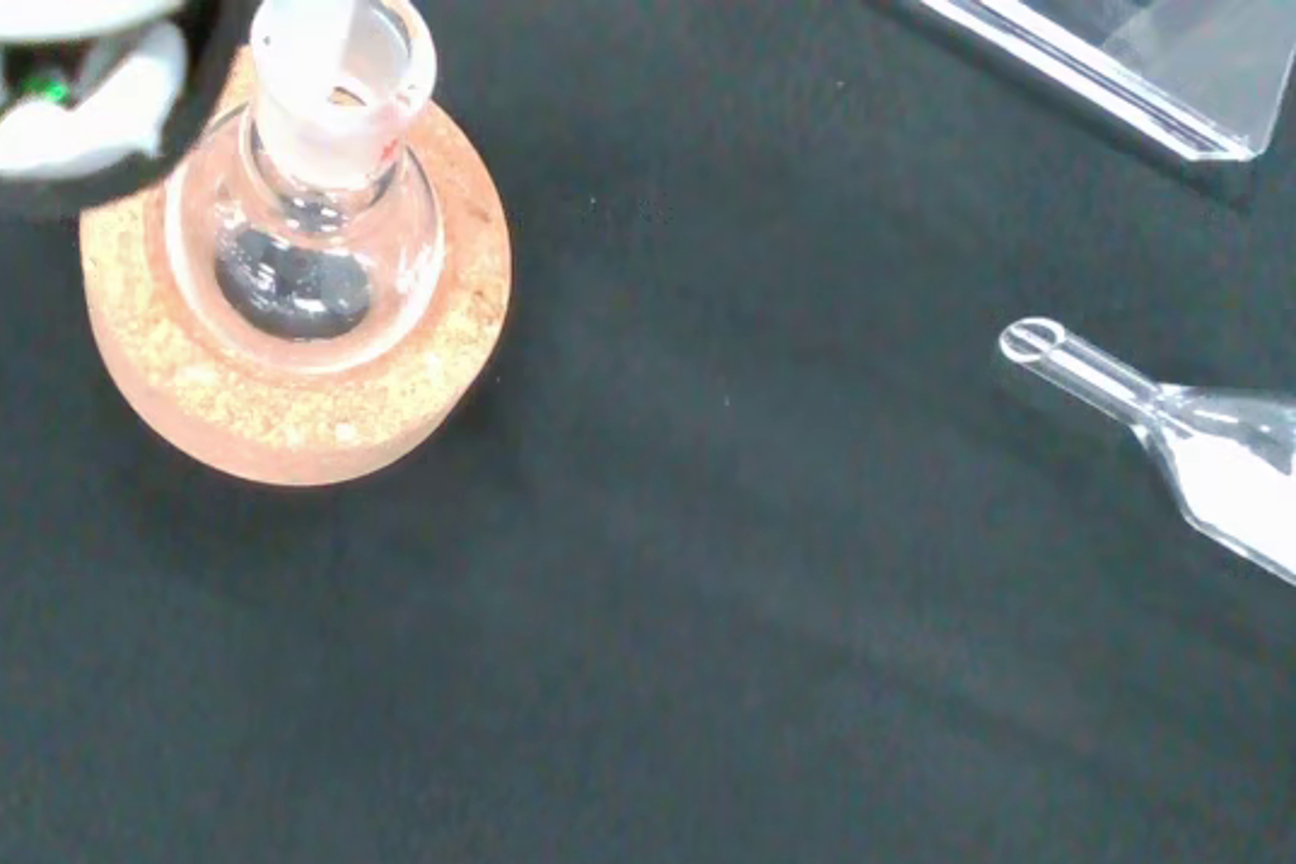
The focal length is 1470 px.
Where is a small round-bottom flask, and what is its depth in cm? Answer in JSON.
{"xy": [300, 300], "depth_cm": 26.7}
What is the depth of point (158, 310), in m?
0.265
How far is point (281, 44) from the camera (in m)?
0.221
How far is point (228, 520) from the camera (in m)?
0.290
